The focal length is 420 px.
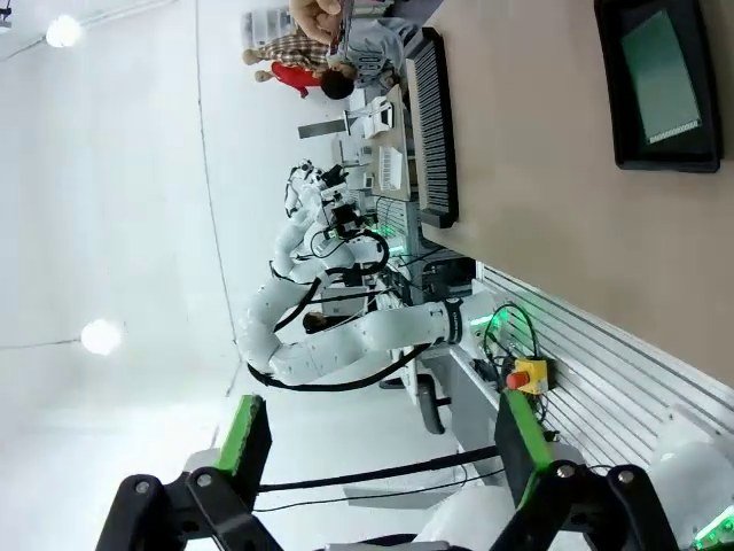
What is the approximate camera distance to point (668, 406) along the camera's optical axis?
1.615 feet

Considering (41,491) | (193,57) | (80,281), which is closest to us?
(41,491)

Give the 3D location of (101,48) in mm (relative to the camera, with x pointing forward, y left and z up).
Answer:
(4046, 3588, 3162)

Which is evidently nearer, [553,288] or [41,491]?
[553,288]

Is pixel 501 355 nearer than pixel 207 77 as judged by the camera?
Yes

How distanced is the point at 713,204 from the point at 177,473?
418.4cm

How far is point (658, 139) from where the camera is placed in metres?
0.317

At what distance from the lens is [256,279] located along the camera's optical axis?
5.404m

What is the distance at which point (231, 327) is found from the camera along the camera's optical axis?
548.7cm

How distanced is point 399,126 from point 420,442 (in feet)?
10.123

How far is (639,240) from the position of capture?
1.258 ft

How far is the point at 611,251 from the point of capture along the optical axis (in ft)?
1.426

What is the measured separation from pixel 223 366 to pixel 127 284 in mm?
1794

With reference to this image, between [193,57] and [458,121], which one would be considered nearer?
[458,121]

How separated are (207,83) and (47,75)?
2.508 meters

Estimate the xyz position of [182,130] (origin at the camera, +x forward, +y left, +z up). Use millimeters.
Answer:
(4668, 2381, 1975)

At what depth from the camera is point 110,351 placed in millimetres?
5121

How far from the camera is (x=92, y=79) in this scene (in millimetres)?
4135

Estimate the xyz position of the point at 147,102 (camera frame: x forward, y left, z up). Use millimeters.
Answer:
(4434, 2859, 2346)

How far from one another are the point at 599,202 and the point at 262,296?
3.033 feet

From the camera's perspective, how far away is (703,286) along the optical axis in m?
0.294

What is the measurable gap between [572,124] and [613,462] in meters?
0.601

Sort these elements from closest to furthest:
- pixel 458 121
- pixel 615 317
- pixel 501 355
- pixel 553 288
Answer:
1. pixel 615 317
2. pixel 553 288
3. pixel 458 121
4. pixel 501 355
